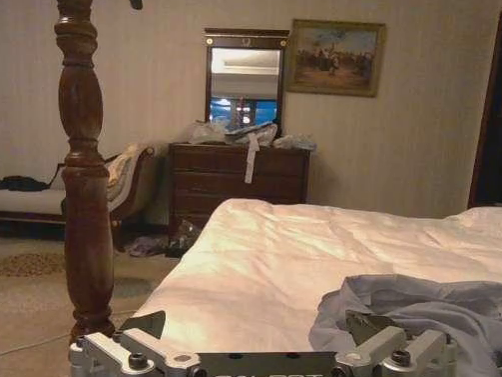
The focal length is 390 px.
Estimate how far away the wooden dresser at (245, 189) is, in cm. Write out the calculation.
True span ≈ 115.7 cm
Edge pixels: (171, 189), (306, 189)
Span in the image = 306 - 171 = 135 px
Depth = focal length × true span / span in the image = 390 × 115.7 / 135 = 334.2 cm
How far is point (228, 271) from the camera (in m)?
0.833
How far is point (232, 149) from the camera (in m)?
3.281
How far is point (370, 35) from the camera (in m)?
3.497
